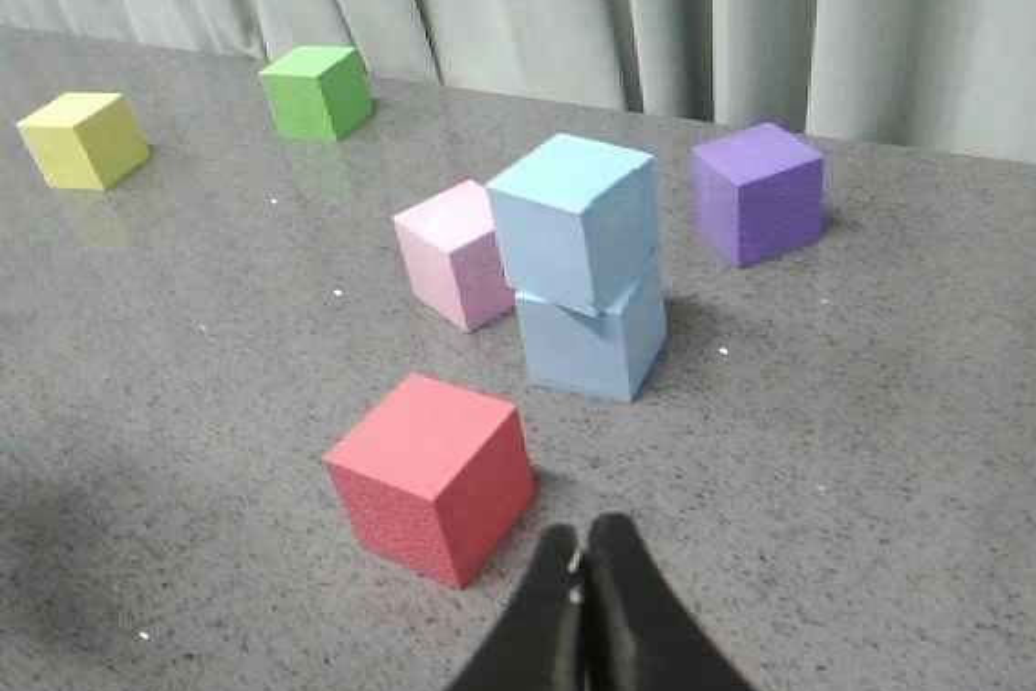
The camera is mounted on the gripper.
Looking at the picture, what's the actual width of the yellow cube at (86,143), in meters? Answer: 0.088 meters
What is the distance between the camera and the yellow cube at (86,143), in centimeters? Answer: 74.1 centimeters
